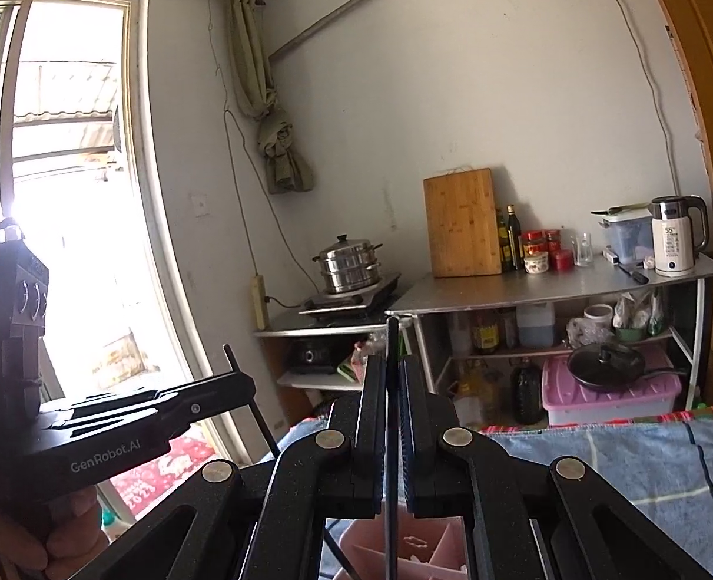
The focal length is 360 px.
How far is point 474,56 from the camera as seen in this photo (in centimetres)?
125.3

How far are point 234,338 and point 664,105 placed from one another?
2.067 meters

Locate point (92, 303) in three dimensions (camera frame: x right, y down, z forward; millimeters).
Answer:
(-2657, 160, 2918)

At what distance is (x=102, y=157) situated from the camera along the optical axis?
7.894 ft

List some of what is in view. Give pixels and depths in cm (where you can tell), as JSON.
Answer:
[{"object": "bright window", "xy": [67, 175]}, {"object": "divided pink utensil basket", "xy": [438, 558], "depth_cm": 22.8}]

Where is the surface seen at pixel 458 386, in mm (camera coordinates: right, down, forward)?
(421, 407, 1443)

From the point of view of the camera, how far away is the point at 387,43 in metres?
1.402

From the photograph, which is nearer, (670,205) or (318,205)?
(670,205)

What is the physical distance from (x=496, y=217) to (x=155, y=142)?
139.8 cm

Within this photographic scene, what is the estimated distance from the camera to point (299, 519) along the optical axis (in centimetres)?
5.7

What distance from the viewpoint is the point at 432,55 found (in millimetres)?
1332

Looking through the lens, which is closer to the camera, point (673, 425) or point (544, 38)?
point (673, 425)

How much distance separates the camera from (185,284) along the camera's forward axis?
4.254ft

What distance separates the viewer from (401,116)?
58.50 inches

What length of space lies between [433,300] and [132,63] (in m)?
1.591

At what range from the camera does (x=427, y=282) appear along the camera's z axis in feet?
4.970

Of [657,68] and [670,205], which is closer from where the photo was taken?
[670,205]

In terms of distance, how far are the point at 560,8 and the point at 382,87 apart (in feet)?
2.994
